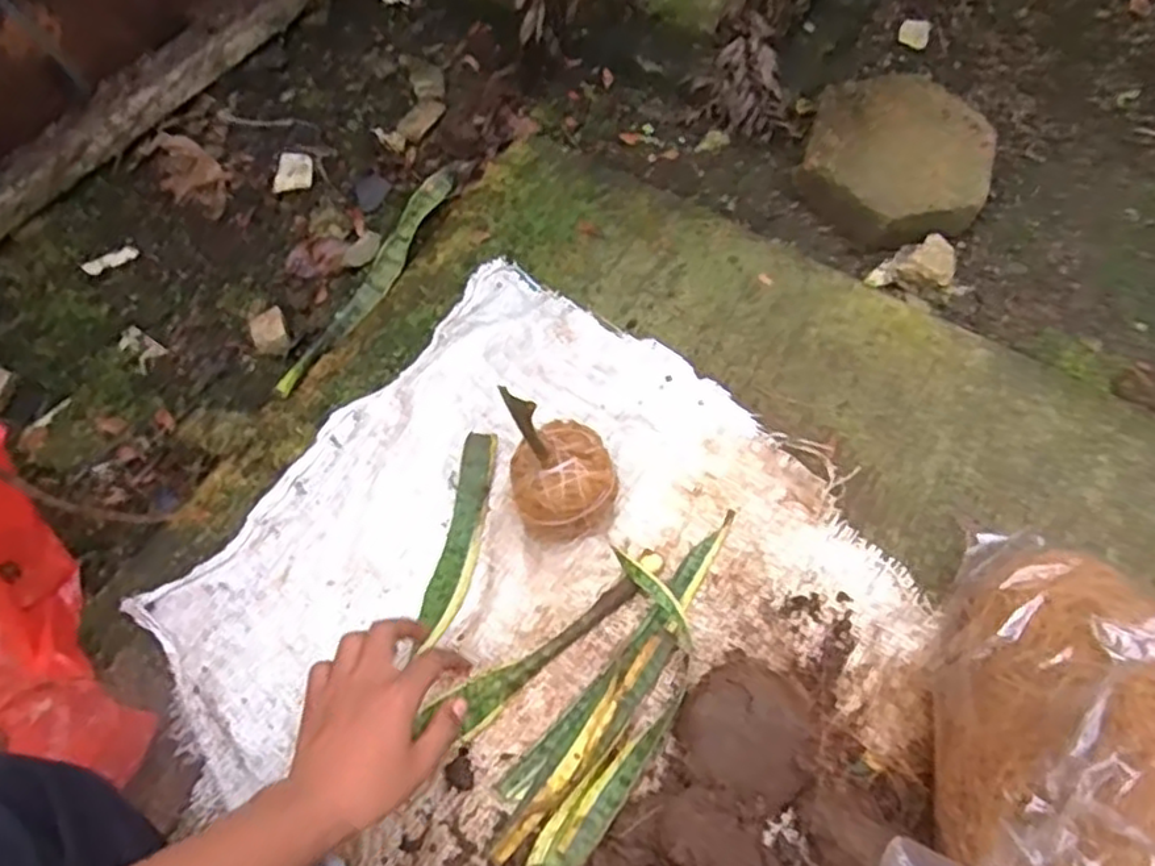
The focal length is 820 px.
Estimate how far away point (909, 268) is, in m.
0.848
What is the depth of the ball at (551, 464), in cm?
65.4
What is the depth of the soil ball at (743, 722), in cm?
60.0
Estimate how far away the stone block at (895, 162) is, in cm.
89.7
